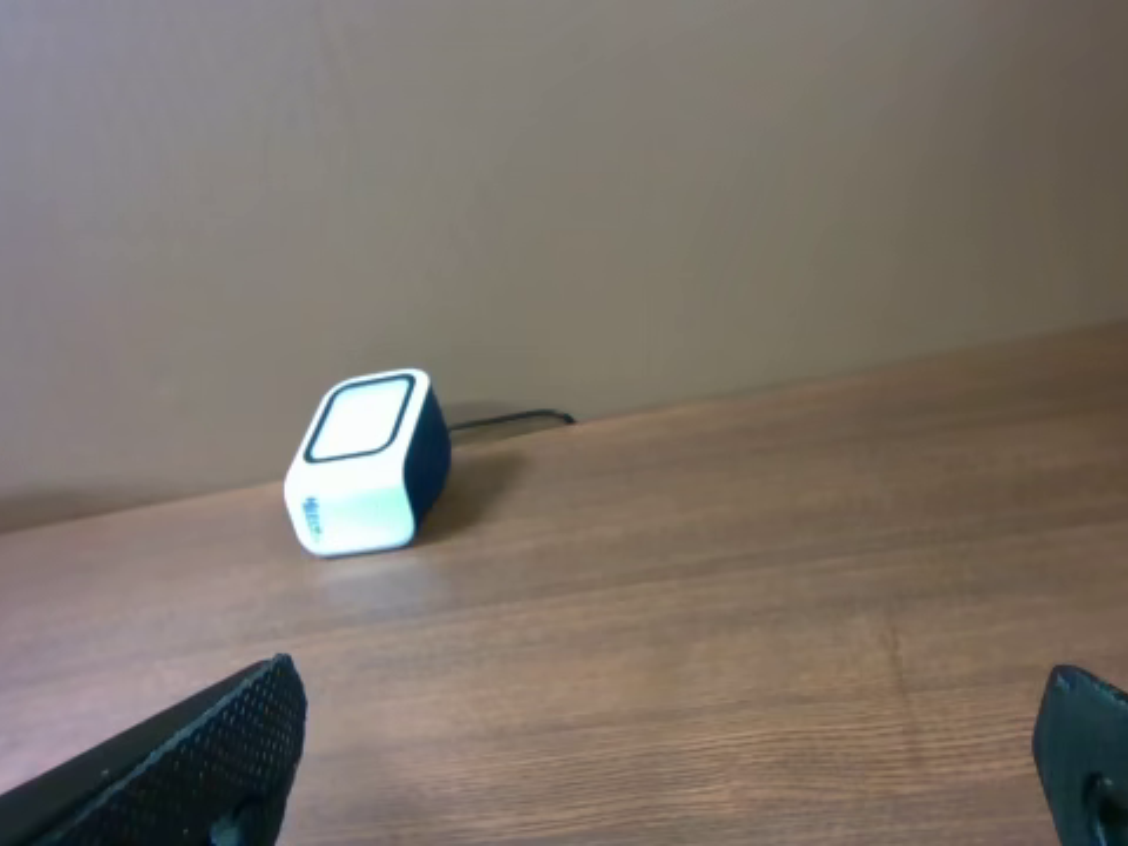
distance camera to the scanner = 51.1cm
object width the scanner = 11.0cm
